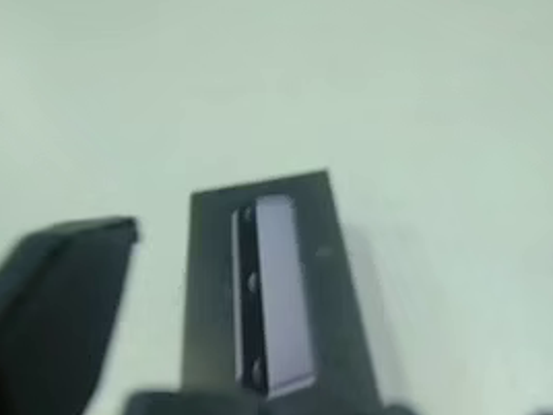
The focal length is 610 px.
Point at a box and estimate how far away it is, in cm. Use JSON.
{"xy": [275, 331], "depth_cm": 17.8}
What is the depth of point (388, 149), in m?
0.28
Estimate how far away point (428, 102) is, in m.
0.31
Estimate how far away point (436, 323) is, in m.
0.20
